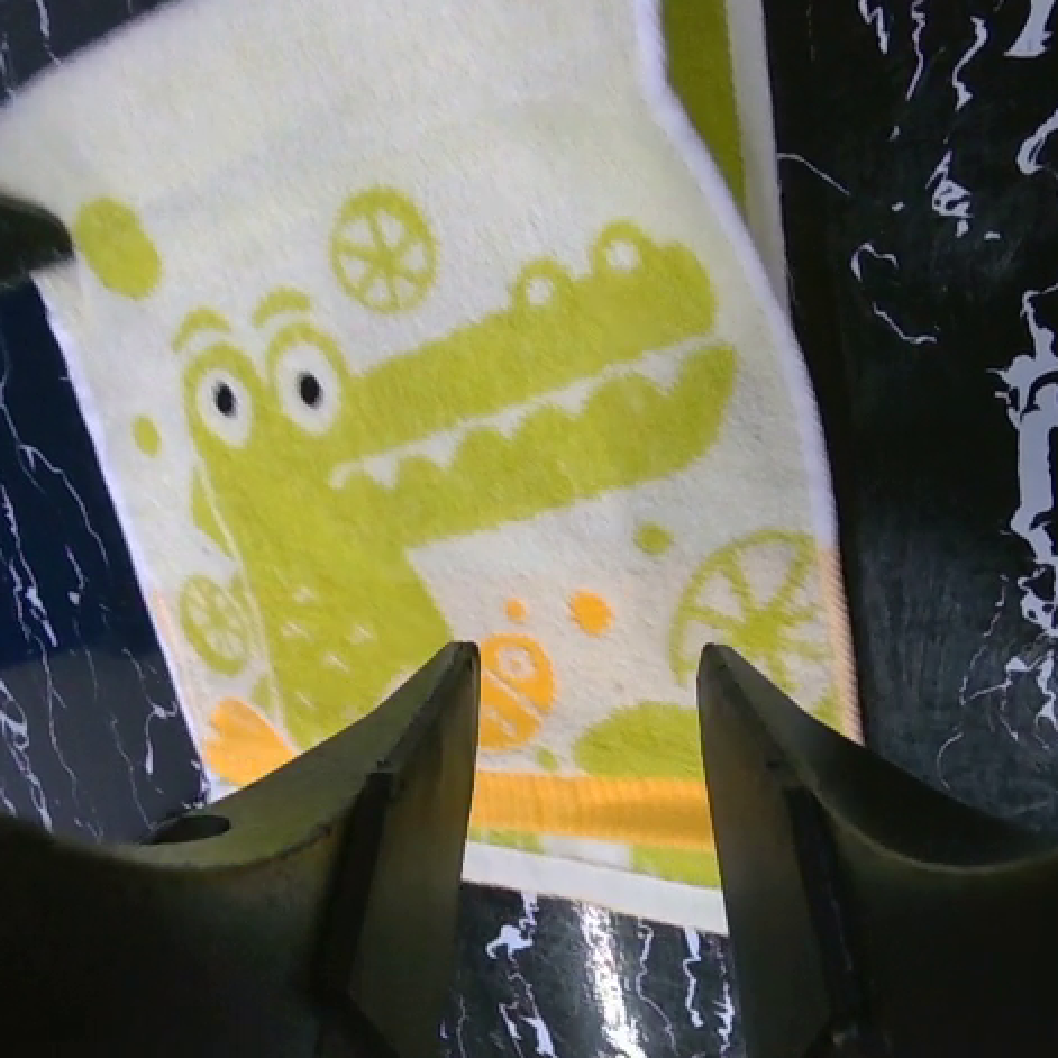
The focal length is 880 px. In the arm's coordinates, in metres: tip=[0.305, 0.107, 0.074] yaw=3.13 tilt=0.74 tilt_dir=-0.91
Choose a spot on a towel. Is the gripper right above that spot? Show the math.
Towel: at (432, 353)
Going straight down, the gripper lands at: (720, 563)
Offset right in the picture ≈ -0.076 m
Offset up in the picture ≈ 0.043 m
Picture right, in the arm's axes = (cos(yaw), sin(yaw)) = (cos(3.13), sin(3.13)) = (-1.000, 0.012)
Picture up, in the arm's axes = (-sin(yaw), cos(yaw)) = (-0.012, -1.000)
Move = offset right × picture right + offset up × picture up = -0.076 × (-1.000, 0.012) + 0.043 × (-0.012, -1.000) = (0.075, -0.044) m
Goal = tip + move = (0.305, 0.107) + (0.075, -0.044) = (0.380, 0.063) m
Distance to move = √(0.075² + (-0.044)²) = 0.087 m
Lined up (within 0.02 m)? 0.087 ≥ 0.02, so no
